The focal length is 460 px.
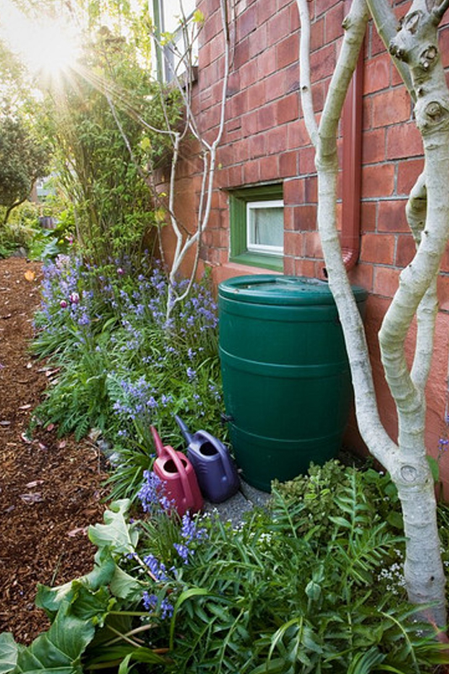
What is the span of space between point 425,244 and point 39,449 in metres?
2.35

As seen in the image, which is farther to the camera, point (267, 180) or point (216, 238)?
point (216, 238)

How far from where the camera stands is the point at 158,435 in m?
2.12

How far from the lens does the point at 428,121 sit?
0.90 meters

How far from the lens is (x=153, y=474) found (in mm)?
1726

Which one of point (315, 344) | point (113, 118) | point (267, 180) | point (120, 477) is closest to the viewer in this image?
point (315, 344)

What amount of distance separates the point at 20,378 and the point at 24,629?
2.35 metres

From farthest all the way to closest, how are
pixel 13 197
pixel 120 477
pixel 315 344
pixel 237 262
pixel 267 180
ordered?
pixel 13 197, pixel 237 262, pixel 267 180, pixel 120 477, pixel 315 344

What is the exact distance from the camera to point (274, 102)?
2.49 metres

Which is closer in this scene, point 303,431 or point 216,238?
point 303,431

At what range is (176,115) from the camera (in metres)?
3.71

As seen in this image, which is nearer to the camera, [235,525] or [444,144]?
[444,144]

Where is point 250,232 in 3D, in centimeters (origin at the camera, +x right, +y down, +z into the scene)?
(19, -73, 322)

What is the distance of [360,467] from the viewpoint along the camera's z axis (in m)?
1.98

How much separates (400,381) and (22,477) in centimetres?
202

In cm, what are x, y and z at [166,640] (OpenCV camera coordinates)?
(-16, 85, 129)

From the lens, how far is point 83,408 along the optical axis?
2.82m

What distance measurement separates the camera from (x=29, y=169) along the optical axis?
12494 mm

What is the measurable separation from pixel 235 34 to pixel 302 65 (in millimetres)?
1805

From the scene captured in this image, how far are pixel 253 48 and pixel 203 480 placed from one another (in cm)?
241

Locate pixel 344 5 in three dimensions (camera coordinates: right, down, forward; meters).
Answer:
(0.49, -1.36, 1.89)

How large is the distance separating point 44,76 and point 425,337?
13.6ft

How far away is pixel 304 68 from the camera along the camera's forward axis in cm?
142
